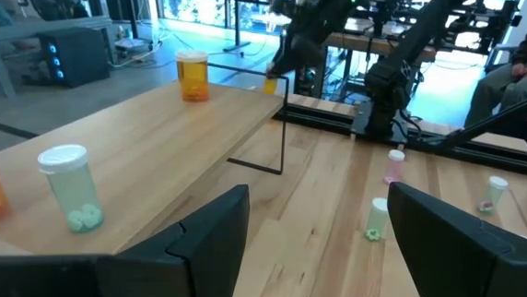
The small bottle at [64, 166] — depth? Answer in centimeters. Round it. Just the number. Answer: 20
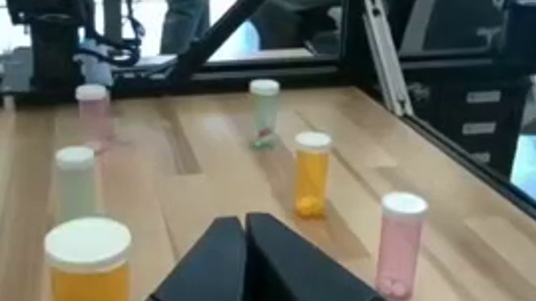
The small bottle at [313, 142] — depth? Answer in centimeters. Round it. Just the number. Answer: 48
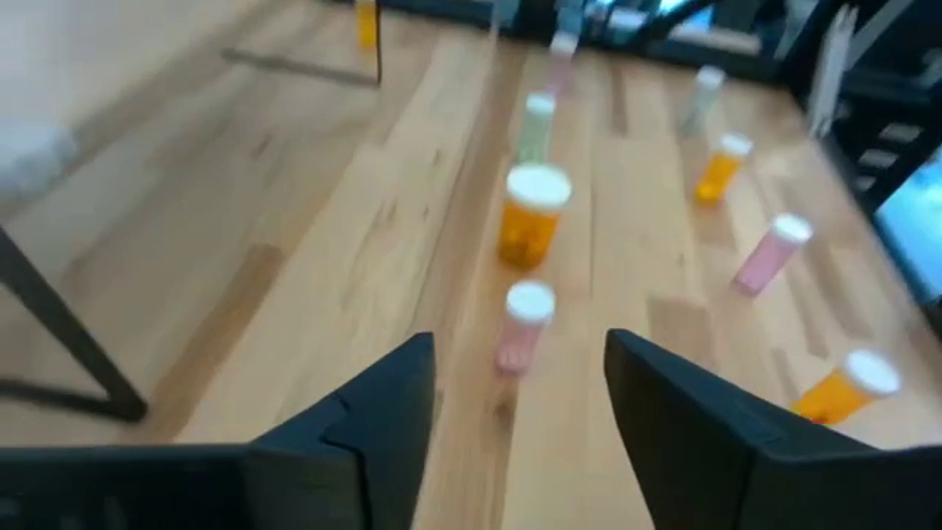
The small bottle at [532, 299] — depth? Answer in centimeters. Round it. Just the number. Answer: 26
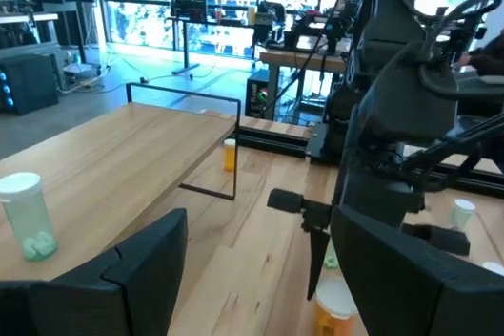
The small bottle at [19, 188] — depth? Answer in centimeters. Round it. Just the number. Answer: 21
